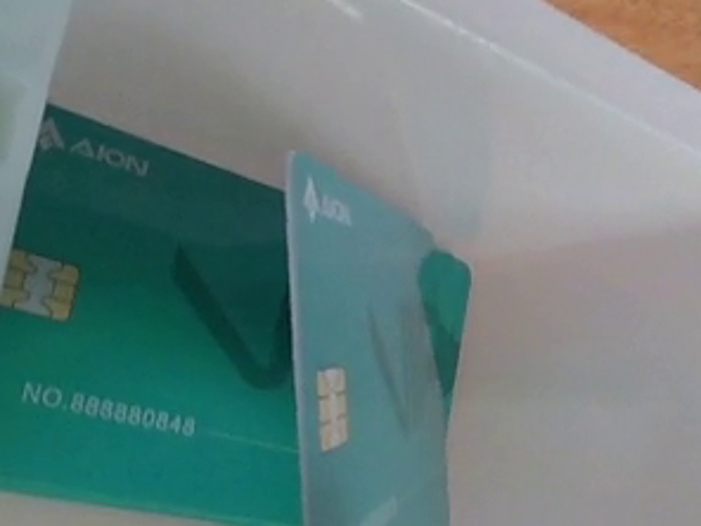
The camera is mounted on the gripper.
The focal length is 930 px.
distance between the spot at (690, 382) and the spot at (619, 145) (millimeters) ... 38
the spot at (690, 382) range from camera (millimeters) ... 135
viewer distance to the spot at (619, 145) (millimeters) ... 121
the spot at (55, 157) to the spot at (195, 185) dist (millimeters) ... 22
further back: the spot at (91, 209) or the spot at (8, 136) ... spot at (91, 209)
distance camera to the spot at (481, 195) (millimeters) ... 146
